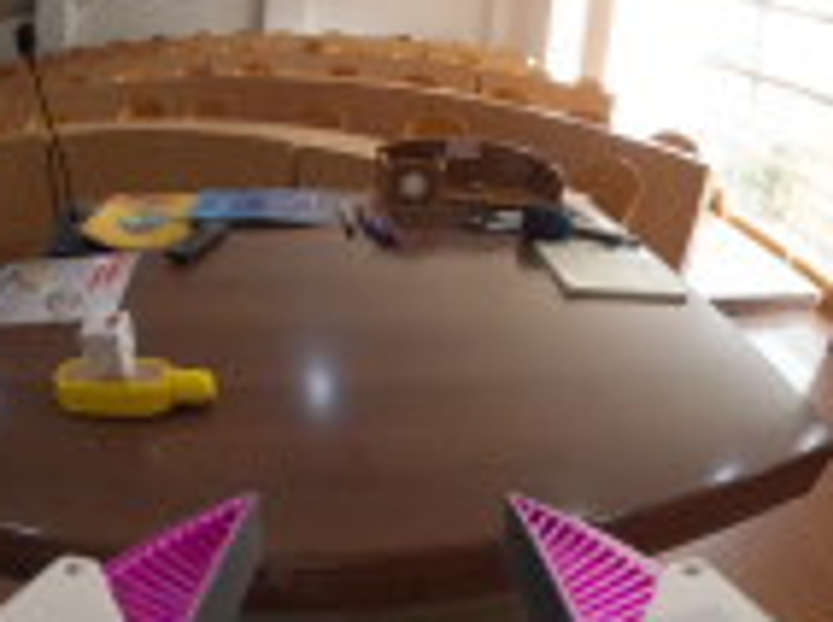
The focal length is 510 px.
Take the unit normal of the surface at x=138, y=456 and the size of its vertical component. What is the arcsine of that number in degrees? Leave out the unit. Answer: 90
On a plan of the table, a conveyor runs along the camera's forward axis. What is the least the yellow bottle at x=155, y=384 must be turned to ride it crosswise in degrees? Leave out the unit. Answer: 13
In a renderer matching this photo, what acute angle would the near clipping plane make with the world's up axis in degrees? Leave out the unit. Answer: 30
